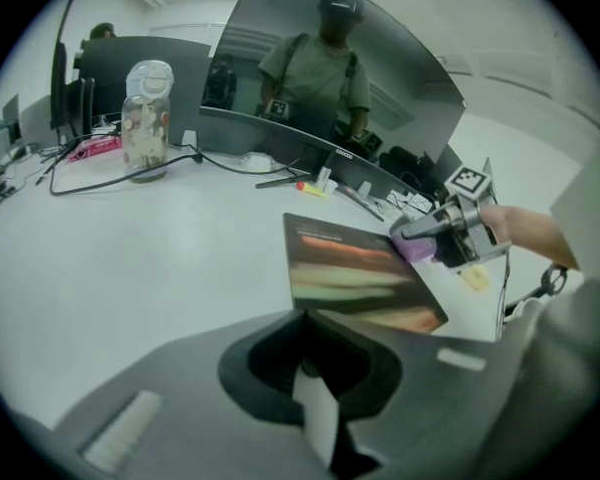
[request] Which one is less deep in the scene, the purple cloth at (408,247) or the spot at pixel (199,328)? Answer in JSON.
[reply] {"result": "spot at pixel (199,328)"}
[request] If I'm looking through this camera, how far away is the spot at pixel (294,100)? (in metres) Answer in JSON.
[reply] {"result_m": 0.217}
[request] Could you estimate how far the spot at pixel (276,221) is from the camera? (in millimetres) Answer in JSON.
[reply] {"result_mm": 206}
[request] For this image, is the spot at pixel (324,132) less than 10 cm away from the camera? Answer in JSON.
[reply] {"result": false}
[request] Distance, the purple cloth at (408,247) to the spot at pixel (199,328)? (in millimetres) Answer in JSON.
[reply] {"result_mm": 312}
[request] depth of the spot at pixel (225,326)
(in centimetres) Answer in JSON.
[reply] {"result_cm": 8.9}
